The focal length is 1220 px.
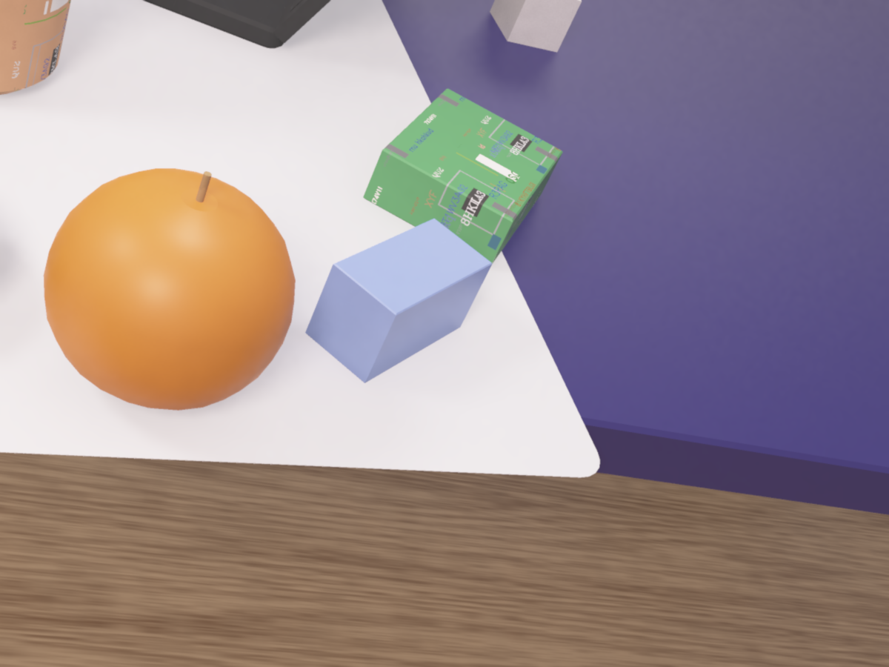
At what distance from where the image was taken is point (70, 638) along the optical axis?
3.721ft

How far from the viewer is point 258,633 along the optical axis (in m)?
1.216

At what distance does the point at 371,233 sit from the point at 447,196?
0.123 ft

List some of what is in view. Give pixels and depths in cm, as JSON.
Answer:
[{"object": "block", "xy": [396, 299], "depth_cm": 44.6}]

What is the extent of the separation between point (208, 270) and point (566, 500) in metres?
1.214

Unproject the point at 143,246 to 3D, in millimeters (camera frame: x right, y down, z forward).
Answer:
(-90, -26, 363)

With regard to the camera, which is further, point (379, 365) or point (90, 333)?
point (379, 365)

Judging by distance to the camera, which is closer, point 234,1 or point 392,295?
point 392,295

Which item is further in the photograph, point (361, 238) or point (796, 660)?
point (796, 660)

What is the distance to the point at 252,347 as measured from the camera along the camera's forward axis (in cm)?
38.2

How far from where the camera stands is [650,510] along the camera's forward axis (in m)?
1.583

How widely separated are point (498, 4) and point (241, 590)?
714 millimetres

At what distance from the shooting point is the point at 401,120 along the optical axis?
2.053 feet

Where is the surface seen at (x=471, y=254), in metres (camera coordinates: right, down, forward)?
(0.011, -0.032, 0.487)

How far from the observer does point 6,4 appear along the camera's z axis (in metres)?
0.477

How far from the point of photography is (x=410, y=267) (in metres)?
0.464

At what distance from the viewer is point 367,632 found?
1.266 metres

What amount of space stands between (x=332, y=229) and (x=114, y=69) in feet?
0.433
